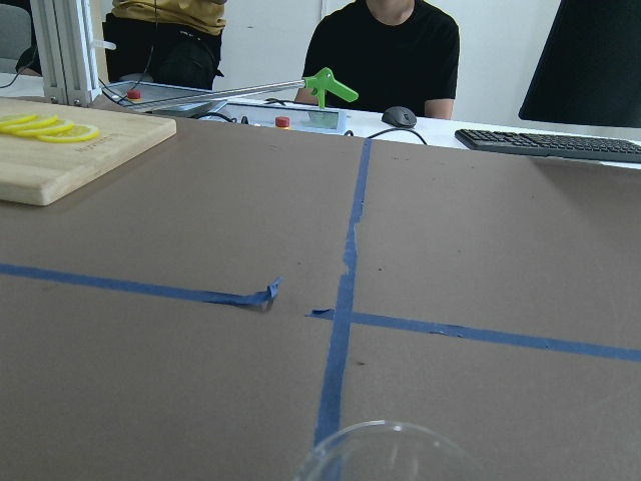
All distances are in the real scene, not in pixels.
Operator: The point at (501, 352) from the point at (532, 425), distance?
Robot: 49 mm
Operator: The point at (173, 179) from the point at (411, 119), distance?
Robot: 827 mm
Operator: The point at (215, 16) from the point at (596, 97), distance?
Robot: 1381 mm
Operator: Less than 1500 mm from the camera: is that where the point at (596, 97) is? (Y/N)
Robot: Y
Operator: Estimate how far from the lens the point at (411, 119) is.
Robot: 1138 mm
